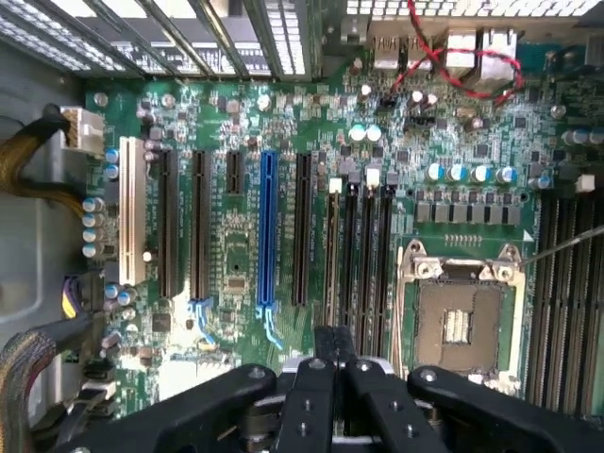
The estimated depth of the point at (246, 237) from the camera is 22.4 cm.
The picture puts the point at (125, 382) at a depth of 23.4 cm.
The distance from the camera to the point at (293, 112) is 21.8 cm.
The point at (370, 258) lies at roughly 22.0 cm from the camera.
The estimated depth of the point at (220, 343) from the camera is 23.0 cm.
